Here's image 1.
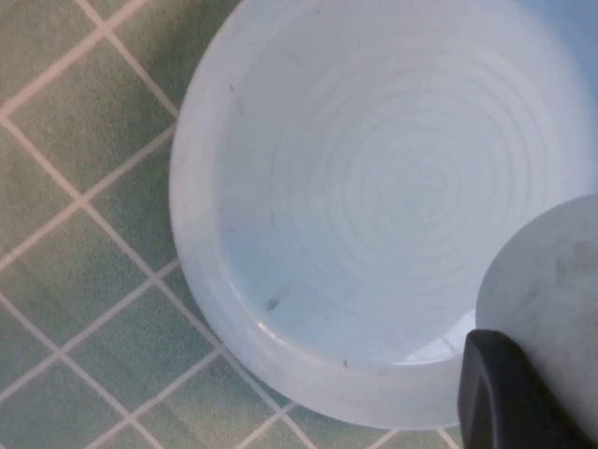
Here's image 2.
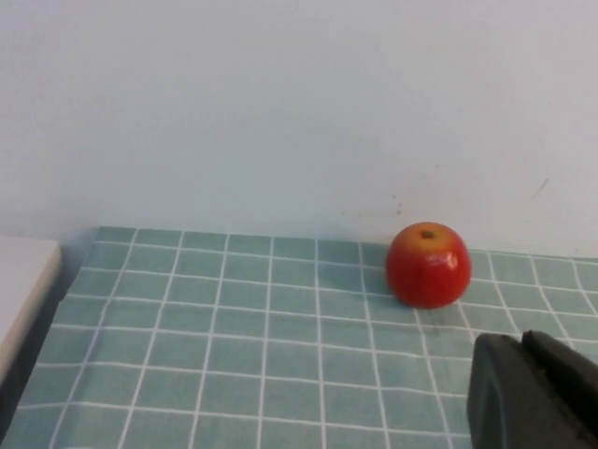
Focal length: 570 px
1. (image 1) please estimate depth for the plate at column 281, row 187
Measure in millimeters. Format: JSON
{"answer_mm": 223}
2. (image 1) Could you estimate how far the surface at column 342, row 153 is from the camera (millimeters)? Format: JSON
{"answer_mm": 222}
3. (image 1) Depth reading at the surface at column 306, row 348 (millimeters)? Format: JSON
{"answer_mm": 237}
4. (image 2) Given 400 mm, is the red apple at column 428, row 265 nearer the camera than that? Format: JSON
{"answer": false}
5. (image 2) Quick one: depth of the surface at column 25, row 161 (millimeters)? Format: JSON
{"answer_mm": 550}
